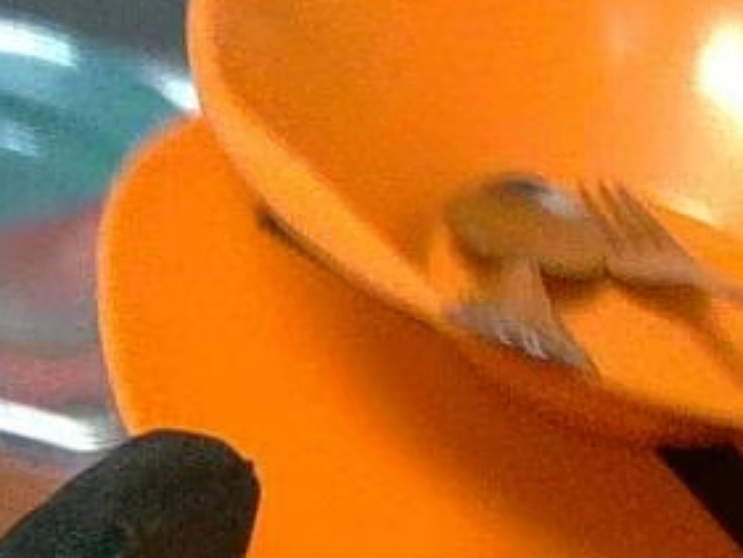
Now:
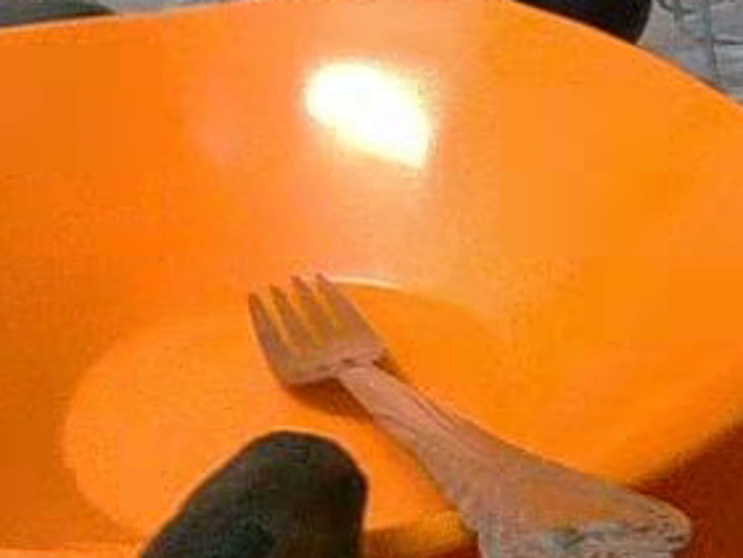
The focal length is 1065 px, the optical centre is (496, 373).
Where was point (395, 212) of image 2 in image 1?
[707, 149]
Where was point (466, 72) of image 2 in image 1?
out of view
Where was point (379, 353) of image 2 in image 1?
[707, 274]
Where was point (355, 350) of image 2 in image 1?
[687, 267]
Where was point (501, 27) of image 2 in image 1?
out of view
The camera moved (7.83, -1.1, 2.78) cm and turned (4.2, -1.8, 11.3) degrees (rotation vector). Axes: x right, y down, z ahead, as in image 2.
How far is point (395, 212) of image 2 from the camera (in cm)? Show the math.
Match in image 1: (707, 149)
Lens distortion: small
With the camera's turn undone = (707, 149) rotated by (-4.2, 1.8, -11.3) degrees = (698, 188)
Shift in x = 698 - 395 = 303 px
Pixels from centre = 698 - 496 = 202 px
Depth = (focal length * move right - pixels from centre * move ahead) / shift = (1065 * 7.83 - 202 * 2.78) / 303 = (8338.95 - 561.56) / 303 = 7777.39 / 303 = 25.7 cm
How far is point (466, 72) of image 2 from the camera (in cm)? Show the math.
Match in image 1: out of view, so can't triangulate
Estimated depth ≈ 25.4 cm
